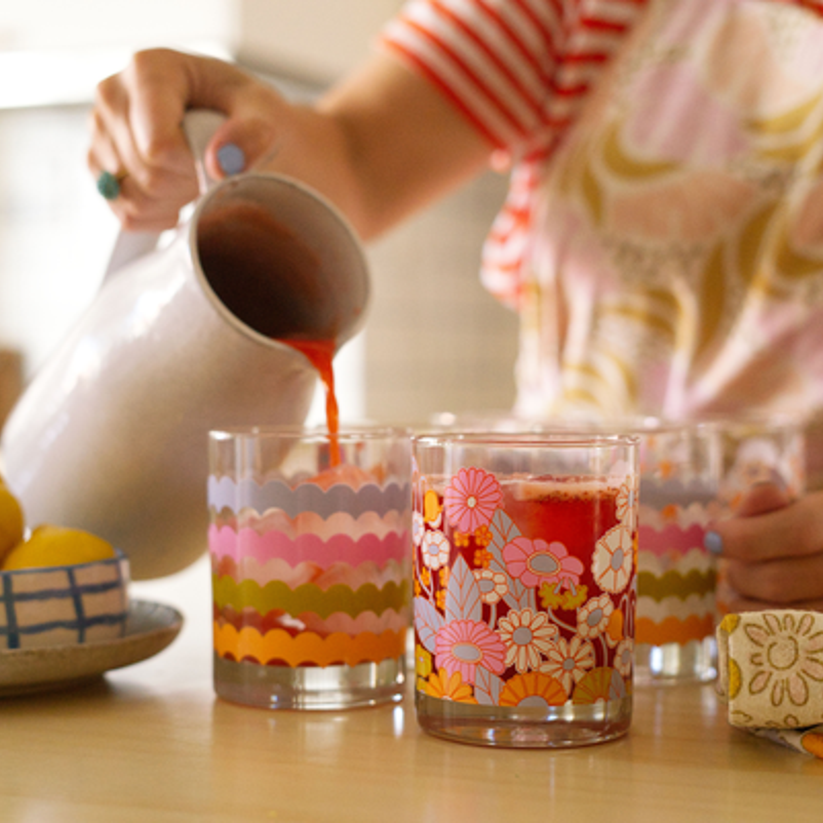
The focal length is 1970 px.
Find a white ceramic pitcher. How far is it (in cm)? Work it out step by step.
Pixel: (183, 364)
Edge pixels: (60, 524), (315, 196)
Span in pixels = √((315 − 60)² + (524 − 196)²) = 415 px
Physical span ≈ 17.2 cm
Depth = focal length × physical span ÷ span in pixels = 1970 × 17.2 ÷ 415 = 81.6 cm
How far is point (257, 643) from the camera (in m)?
0.739
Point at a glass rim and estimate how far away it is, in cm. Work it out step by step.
Pixel: (526, 438)
Edge pixels: (413, 438), (639, 440)
Span in pixels = √((639 − 413)² + (440 − 438)²) = 226 px
Physical span ≈ 7.9 cm
Depth = focal length × physical span ÷ span in pixels = 1970 × 7.9 ÷ 226 = 68.9 cm
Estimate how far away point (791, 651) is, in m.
0.677
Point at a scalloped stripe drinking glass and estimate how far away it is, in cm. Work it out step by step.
Pixel: (310, 565)
Edge pixels: (308, 429), (310, 707)
Span in pixels = √((310 − 308)² + (707 − 429)²) = 278 px
Physical span ≈ 10.4 cm
Depth = focal length × physical span ÷ span in pixels = 1970 × 10.4 ÷ 278 = 73.7 cm
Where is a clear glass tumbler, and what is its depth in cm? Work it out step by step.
Pixel: (524, 585)
Edge pixels: (524, 434), (524, 746)
Span in pixels = 746 − 434 = 312 px
Physical span ≈ 10.9 cm
Depth = focal length × physical span ÷ span in pixels = 1970 × 10.9 ÷ 312 = 68.8 cm
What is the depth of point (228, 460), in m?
0.745
